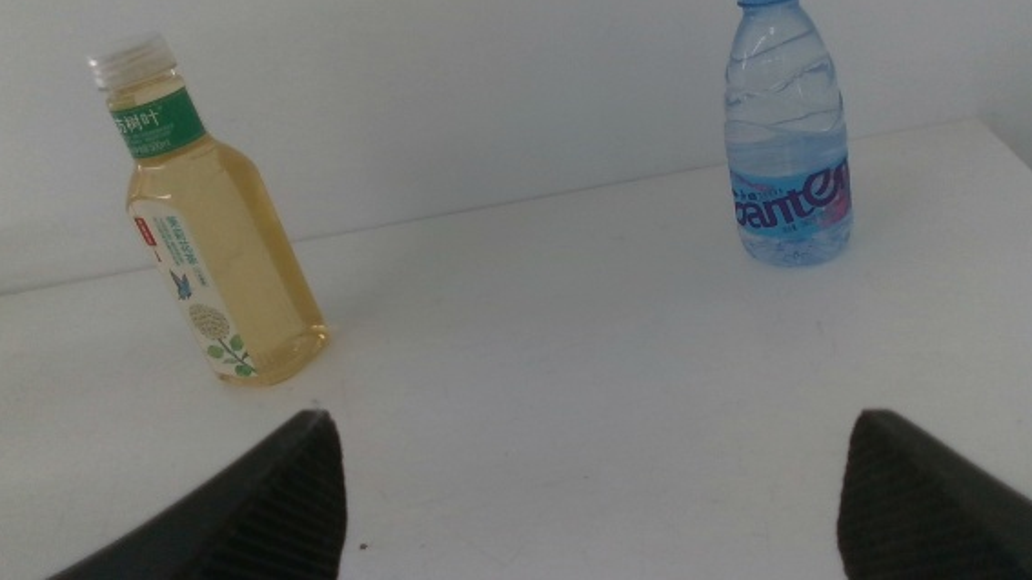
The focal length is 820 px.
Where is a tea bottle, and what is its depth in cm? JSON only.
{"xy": [213, 224], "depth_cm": 44.4}
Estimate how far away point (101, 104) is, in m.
0.634
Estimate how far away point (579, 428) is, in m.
0.387
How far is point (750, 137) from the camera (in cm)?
44.3
